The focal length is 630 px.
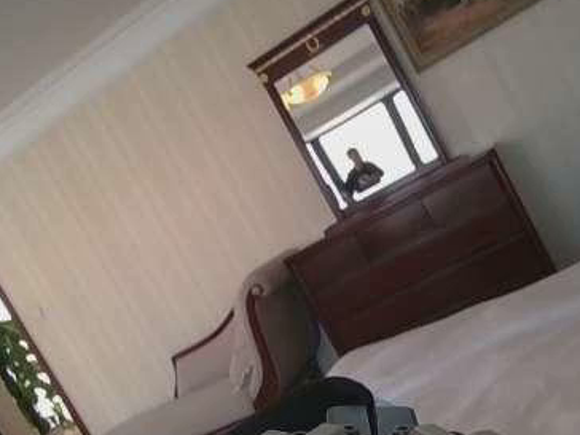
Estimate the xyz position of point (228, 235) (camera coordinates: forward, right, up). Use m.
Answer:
(3.735, -0.355, -0.108)

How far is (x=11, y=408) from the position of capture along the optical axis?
4812mm

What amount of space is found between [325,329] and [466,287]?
2.410 feet

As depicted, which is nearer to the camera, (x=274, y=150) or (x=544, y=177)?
(x=544, y=177)

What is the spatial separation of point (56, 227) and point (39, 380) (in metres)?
1.388

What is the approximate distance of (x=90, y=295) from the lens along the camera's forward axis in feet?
13.441

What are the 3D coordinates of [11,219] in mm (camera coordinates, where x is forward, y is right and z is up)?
(4177, -1787, -18)

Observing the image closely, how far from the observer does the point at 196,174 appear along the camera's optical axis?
374.0 centimetres

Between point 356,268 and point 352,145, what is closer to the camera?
point 356,268

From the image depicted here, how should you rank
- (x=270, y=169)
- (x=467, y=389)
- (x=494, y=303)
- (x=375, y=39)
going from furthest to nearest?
(x=270, y=169)
(x=375, y=39)
(x=494, y=303)
(x=467, y=389)

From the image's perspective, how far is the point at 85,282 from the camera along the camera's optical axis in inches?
161.15

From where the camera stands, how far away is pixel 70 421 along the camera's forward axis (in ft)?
15.403

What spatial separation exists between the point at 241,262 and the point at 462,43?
67.87 inches

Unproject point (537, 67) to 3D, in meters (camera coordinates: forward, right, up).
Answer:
(3.083, 1.233, 0.744)

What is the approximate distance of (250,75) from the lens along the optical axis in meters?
3.548

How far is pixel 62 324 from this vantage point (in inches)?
165.20

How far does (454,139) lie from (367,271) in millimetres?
864

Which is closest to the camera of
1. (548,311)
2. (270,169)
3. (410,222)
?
(548,311)

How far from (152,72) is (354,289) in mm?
1747

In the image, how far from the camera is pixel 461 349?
1162 mm

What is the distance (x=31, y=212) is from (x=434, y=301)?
2.661m

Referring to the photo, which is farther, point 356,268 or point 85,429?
point 85,429

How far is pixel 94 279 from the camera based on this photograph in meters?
4.064
